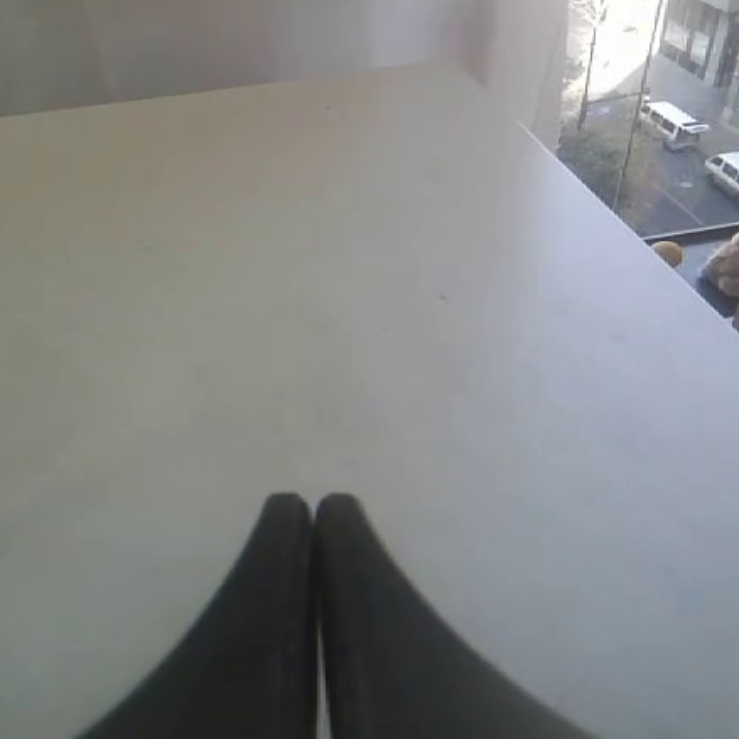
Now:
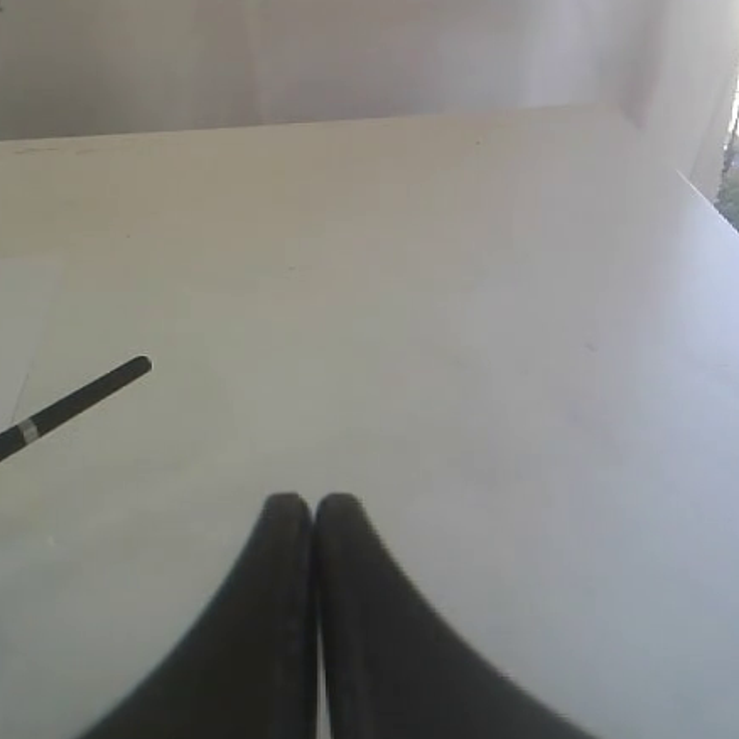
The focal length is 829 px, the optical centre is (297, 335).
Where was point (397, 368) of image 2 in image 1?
[257, 338]
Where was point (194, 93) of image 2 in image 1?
[35, 74]
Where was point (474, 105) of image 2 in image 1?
[324, 70]
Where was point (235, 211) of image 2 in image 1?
[85, 194]
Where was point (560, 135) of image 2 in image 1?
[407, 95]
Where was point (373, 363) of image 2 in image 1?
[233, 335]
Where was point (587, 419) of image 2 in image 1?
[441, 368]
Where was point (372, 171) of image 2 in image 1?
[224, 143]
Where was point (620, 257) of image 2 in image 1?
[466, 209]
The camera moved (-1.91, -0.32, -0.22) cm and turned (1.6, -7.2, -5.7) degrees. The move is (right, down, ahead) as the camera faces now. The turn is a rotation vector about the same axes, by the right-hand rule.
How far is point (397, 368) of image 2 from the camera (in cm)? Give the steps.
Same point in image 1: (257, 338)
Lens distortion: small
With the camera's turn undone = (257, 338) rotated by (-1.6, 7.2, 5.7) degrees = (360, 362)
Parallax in x = 360 - 397 = -37 px
Pixels from centre = 360 - 297 = 63 px
Depth = (focal length * move right - pixels from centre * move ahead) / parallax = (829 * (-1.91) - 63 * (-0.22)) / (-37) = (-1583.39 - (-13.86)) / (-37) = -1569.53 / (-37) = 42.4 cm
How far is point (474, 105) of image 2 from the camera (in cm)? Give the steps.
Same point in image 1: (324, 70)
Lens distortion: small
With the camera's turn undone = (324, 70) rotated by (-1.6, 7.2, 5.7) degrees = (454, 101)
Parallax in x = 454 - 474 = -20 px
Pixels from centre = 454 - 297 = 157 px
Depth = (focal length * move right - pixels from centre * move ahead) / parallax = (829 * (-1.91) - 157 * (-0.22)) / (-20) = (-1583.39 - (-34.54)) / (-20) = -1548.85 / (-20) = 77.4 cm
